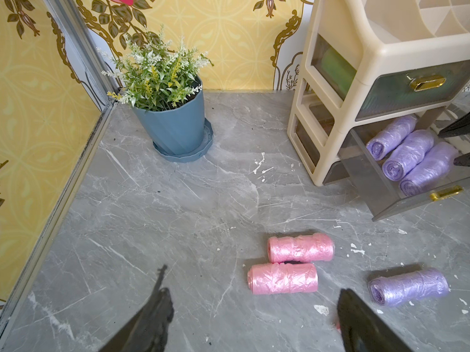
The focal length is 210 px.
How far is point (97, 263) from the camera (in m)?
0.334
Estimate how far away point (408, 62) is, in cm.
24.1
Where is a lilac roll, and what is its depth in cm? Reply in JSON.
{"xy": [407, 155], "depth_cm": 31.5}
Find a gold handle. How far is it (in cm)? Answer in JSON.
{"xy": [428, 82], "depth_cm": 27.4}
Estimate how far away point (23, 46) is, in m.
0.372
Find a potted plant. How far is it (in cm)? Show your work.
Pixel: (157, 73)
Edge pixels: (138, 118), (206, 57)
Apparent span = √((206 − 138)² + (118 − 57)²) = 91 px
Real span ≈ 14.9 cm
Depth = focal length × real span / apparent span = 210 × 14.9 / 91 = 34.4 cm
